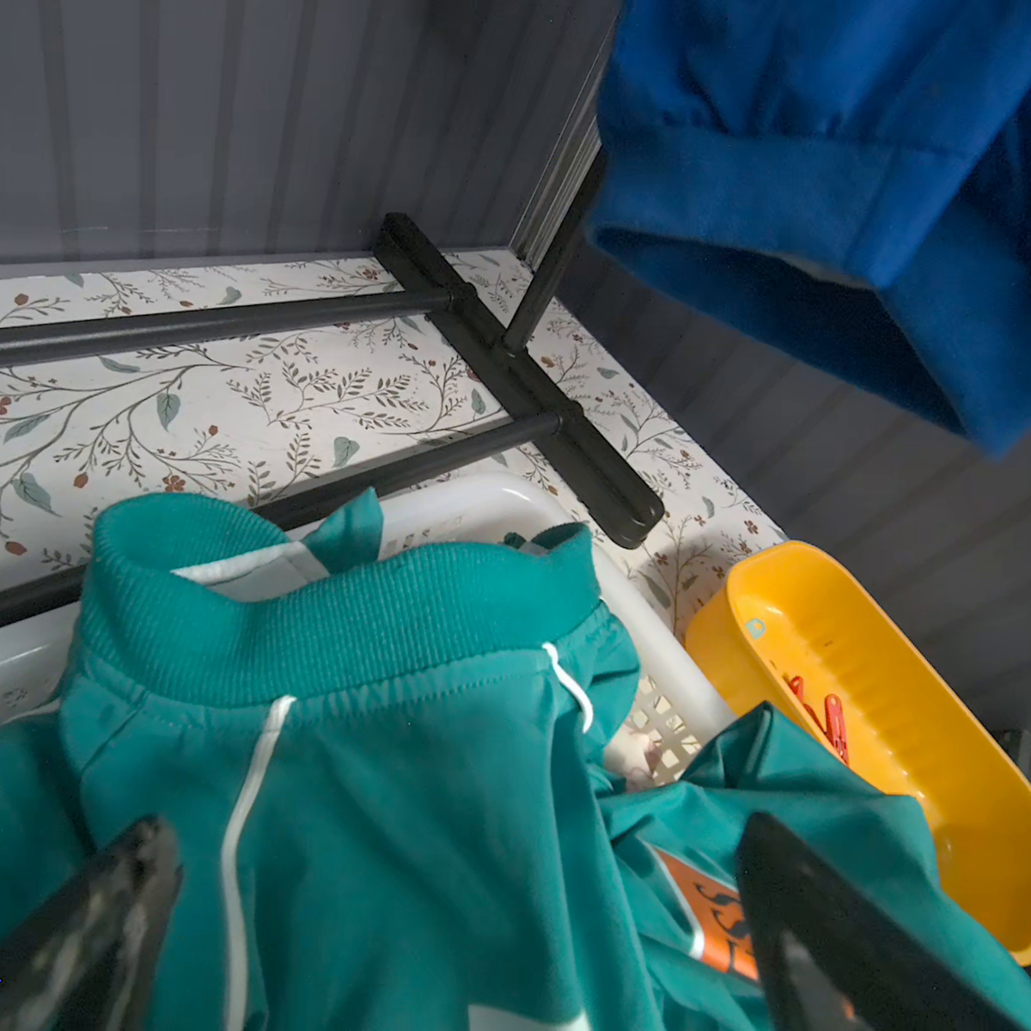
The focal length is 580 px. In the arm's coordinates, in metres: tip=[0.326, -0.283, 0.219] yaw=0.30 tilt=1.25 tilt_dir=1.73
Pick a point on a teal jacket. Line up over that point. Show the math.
Teal jacket: pixel (361, 721)
Spot straight below the gripper: (261, 989)
Error right in the image ≈ -0.004 m
Error up in the image ≈ 0.041 m
Image right, in the arm's axes = (cos(yaw), sin(yaw)) = (cos(0.30), sin(0.30)) = (0.955, 0.296)
Image up, in the arm's axes = (-sin(yaw), cos(yaw)) = (-0.296, 0.955)
Move = error right × image right + error up × image up = -0.004 × (0.955, 0.296) + 0.041 × (-0.296, 0.955) = (-0.016, 0.038) m
New position = tip + move = (0.326, -0.283) + (-0.016, 0.038) = (0.310, -0.245) m
Distance to move = √((-0.016)² + 0.038²) = 0.041 m
Lined up before moving (within 0.02 m)? 0.041 ≥ 0.02, so no
